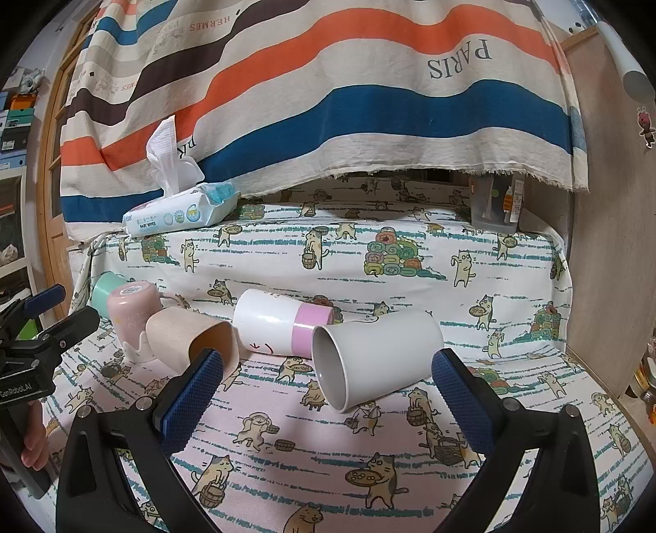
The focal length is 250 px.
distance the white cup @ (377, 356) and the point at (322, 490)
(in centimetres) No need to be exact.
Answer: 11 centimetres.
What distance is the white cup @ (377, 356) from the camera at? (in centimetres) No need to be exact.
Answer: 19 centimetres.
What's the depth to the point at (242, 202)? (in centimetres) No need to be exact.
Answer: 44 centimetres.
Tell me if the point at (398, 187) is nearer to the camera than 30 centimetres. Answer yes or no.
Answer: No.
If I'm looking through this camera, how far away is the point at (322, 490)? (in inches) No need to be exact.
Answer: 5 inches.
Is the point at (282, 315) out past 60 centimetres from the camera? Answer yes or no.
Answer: No.
